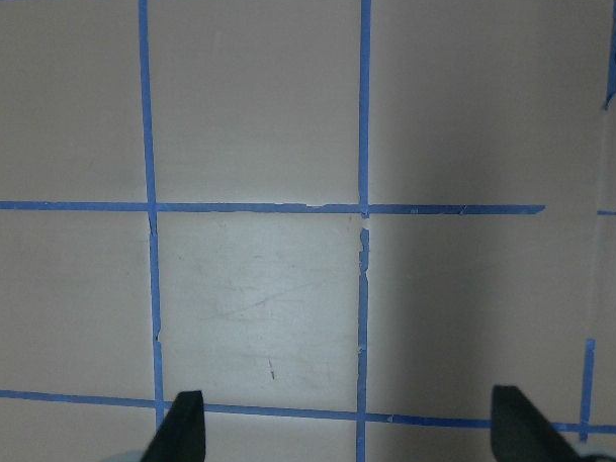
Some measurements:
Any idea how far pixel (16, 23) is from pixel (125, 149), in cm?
18.7 centimetres

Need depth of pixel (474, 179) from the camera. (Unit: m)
0.489 metres

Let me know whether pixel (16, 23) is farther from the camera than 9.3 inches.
yes

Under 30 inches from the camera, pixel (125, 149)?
yes

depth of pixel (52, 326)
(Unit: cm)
56.6 centimetres

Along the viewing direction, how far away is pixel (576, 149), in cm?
47.3 centimetres

